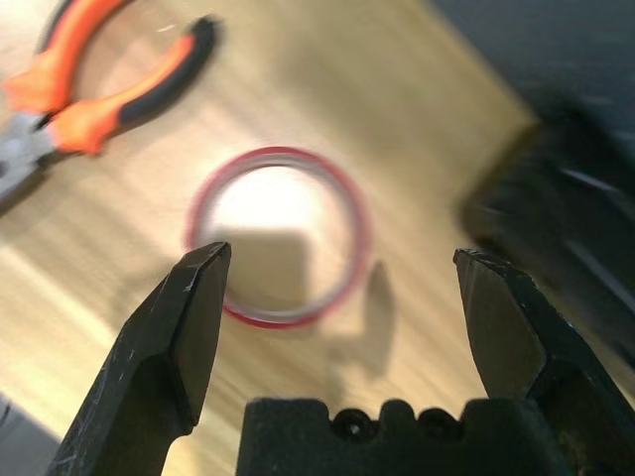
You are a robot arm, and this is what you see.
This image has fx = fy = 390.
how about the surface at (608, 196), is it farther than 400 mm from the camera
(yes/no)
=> no
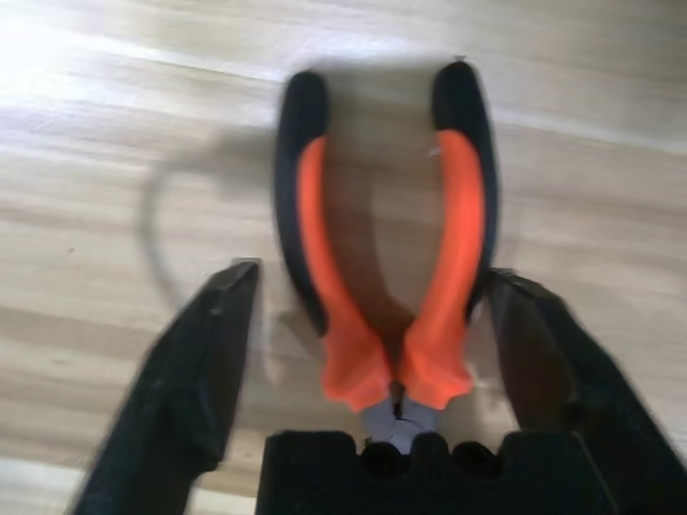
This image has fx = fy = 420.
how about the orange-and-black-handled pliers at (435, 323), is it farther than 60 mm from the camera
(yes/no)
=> yes
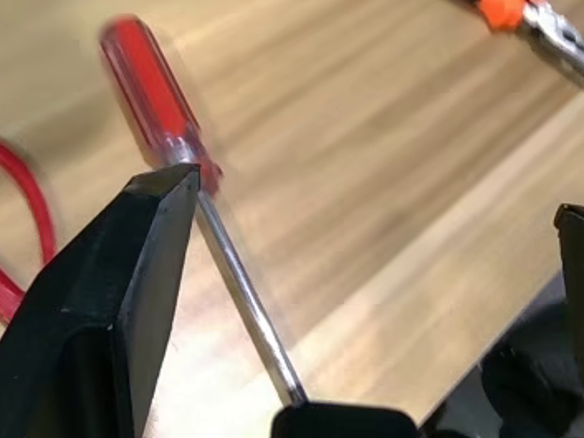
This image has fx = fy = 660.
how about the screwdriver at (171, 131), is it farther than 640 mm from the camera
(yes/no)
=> no
